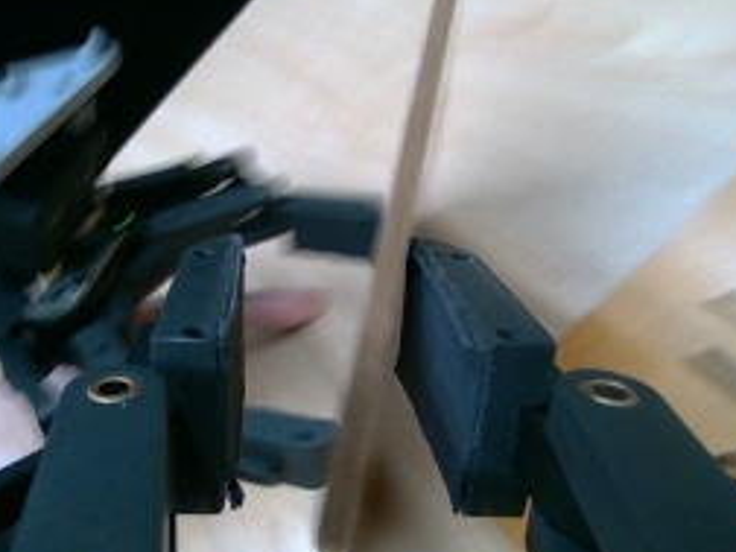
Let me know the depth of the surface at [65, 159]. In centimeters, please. Roughly 16.6 centimeters from the viewpoint.
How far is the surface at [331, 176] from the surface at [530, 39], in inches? The distance is about 4.1 inches.
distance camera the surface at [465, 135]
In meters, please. Close to 0.272 meters.
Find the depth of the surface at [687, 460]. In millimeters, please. I'd estimate 66 millimeters.
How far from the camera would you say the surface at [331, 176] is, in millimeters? That's 305 millimeters.
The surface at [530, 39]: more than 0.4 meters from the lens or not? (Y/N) N.
